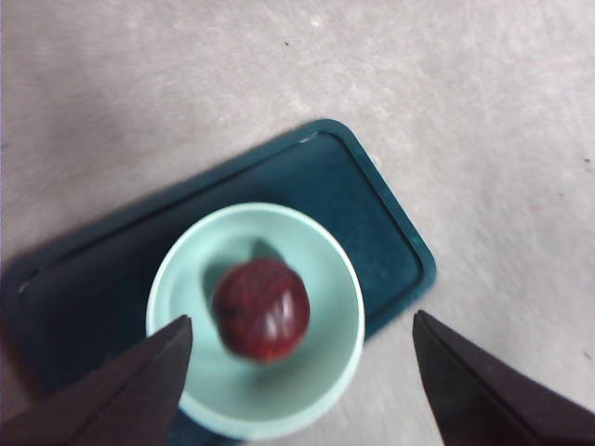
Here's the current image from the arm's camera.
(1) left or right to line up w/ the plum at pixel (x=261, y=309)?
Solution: left
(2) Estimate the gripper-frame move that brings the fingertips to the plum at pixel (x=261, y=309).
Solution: 1.0 inches to the left, 2.3 inches down, 4.0 inches forward
